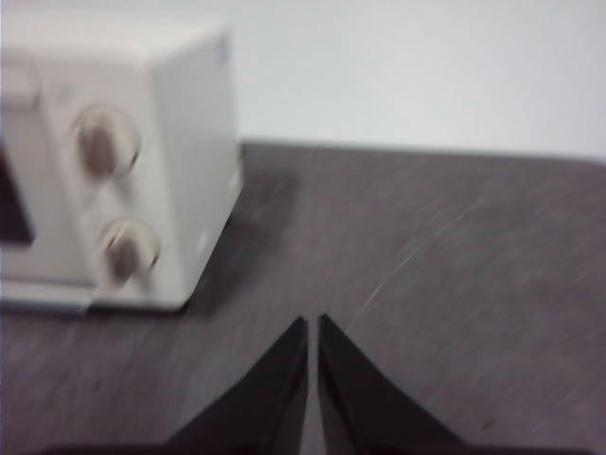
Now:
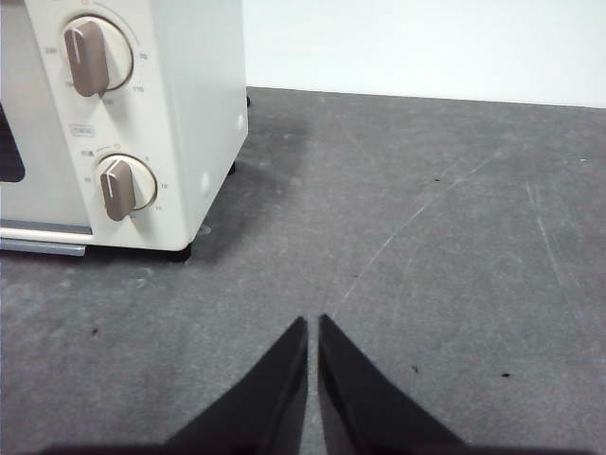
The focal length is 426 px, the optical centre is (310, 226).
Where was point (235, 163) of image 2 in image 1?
[229, 219]
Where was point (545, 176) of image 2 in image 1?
[521, 225]
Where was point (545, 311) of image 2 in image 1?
[519, 359]
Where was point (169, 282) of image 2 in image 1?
[166, 337]
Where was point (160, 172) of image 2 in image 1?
[160, 238]
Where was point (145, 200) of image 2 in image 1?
[146, 264]
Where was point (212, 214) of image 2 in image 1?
[209, 268]
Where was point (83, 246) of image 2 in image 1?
[87, 305]
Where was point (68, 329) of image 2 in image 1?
[72, 385]
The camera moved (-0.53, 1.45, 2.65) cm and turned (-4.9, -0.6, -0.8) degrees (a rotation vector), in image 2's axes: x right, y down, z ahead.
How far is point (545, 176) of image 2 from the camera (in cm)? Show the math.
Match in image 1: (521, 225)
Lens distortion: small
Without the rotation = (521, 225) rotated by (4.9, 0.6, 0.8) degrees = (528, 191)
Disparity in x = 528 - 545 = -17 px
Pixels from centre = 528 - 310 = 218 px
Depth = (focal length * move right - pixels from centre * move ahead) / disparity = (426 * (-0.53) - 218 * 2.65) / (-17) = (-225.78 - 577.7) / (-17) = -803.48 / (-17) = 47.3 cm
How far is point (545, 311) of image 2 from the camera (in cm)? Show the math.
Match in image 1: (519, 359)
Lens distortion: small
Without the rotation = (519, 359) rotated by (4.9, 0.6, 0.8) degrees = (518, 323)
Disparity in x = 518 - 545 = -27 px
Pixels from centre = 518 - 310 = 208 px
Depth = (focal length * move right - pixels from centre * move ahead) / disparity = (426 * (-0.53) - 208 * 2.65) / (-27) = (-225.78 - 551.2) / (-27) = -776.98 / (-27) = 28.8 cm
